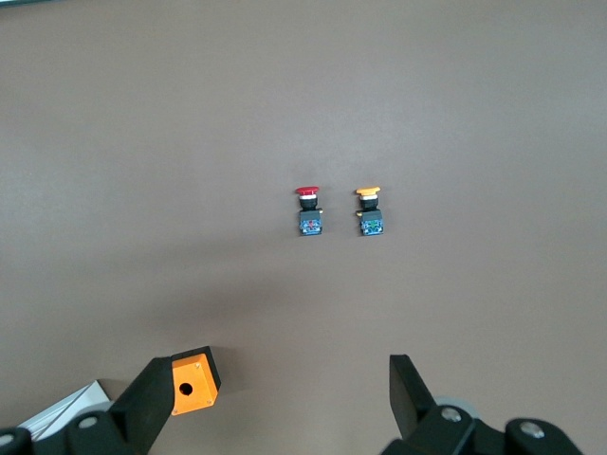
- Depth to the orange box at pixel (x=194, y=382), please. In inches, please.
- Approx. 23.1 in
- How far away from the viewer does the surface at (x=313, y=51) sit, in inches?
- Approx. 23.0 in
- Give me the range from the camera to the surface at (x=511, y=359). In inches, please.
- Approx. 25.8 in
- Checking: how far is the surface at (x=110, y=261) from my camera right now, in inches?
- Approx. 24.6 in
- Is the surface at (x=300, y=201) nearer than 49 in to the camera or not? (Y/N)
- Y
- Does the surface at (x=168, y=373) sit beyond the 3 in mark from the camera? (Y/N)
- Y
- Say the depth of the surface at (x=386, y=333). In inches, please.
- Approx. 25.4 in
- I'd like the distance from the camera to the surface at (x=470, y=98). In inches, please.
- Approx. 23.5 in
